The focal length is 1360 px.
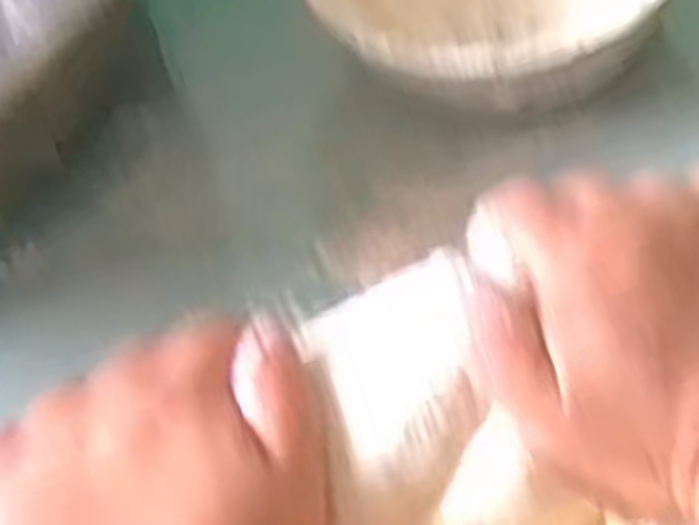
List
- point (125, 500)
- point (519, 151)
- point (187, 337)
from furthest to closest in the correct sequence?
point (519, 151), point (187, 337), point (125, 500)

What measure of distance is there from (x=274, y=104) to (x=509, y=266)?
17.8 cm

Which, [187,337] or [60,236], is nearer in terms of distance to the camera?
[187,337]

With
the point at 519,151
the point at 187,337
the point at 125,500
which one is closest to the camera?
the point at 125,500

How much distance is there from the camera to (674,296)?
1.186 ft

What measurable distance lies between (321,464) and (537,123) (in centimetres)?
18.3

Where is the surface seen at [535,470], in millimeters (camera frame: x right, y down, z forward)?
(50, 57, 366)

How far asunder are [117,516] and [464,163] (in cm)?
19.8

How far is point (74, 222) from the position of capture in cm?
53.2

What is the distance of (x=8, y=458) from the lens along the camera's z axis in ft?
1.298

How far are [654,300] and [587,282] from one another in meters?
0.019

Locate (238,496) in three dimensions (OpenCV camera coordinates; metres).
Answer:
(-0.028, 0.060, 0.358)

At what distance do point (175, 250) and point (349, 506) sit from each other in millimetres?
175

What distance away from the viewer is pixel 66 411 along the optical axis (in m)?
0.396

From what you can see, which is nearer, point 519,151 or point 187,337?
point 187,337

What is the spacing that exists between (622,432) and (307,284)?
16.3cm

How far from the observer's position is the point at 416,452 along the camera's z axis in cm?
37.3

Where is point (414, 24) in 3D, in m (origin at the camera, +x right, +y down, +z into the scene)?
(0.025, -0.091, 0.522)

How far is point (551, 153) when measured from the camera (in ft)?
1.611

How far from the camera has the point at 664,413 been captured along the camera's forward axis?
35.1 centimetres

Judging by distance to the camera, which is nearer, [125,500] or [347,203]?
[125,500]

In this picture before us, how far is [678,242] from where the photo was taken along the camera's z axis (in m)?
0.371

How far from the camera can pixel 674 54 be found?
517 millimetres
